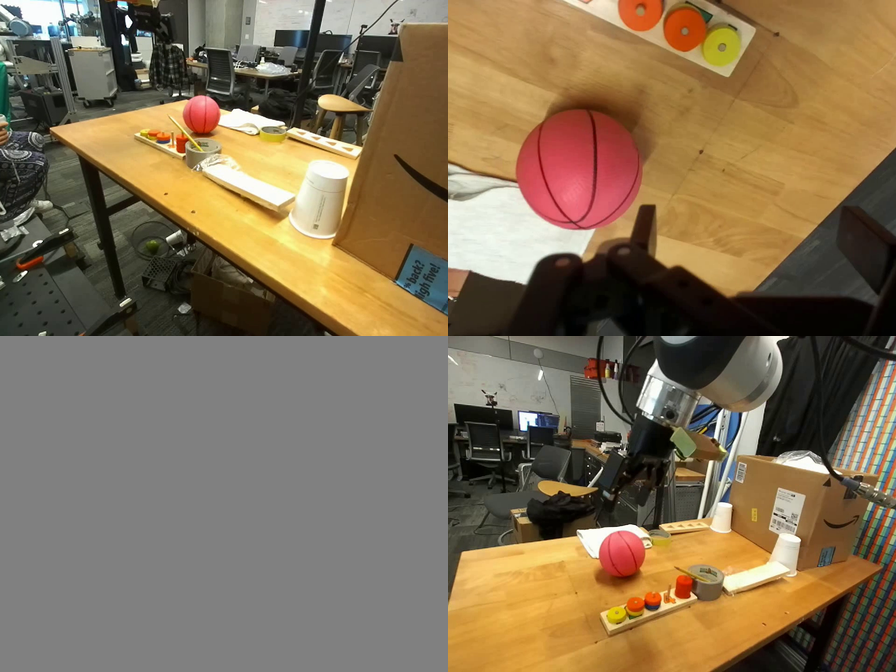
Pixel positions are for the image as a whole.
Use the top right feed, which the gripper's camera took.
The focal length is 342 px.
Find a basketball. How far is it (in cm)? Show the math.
Location: (579, 169)
Opposite edges: (516, 169), (641, 169)
Size in pixels = 641 - 516 = 125 px
Physical size ~ 11.4 cm
Distance from the camera = focal length * physical size / size in pixels = 342 * 11.4 / 125 = 31.2 cm
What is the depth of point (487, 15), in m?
0.308
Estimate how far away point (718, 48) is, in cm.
32.1
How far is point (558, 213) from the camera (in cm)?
30.9
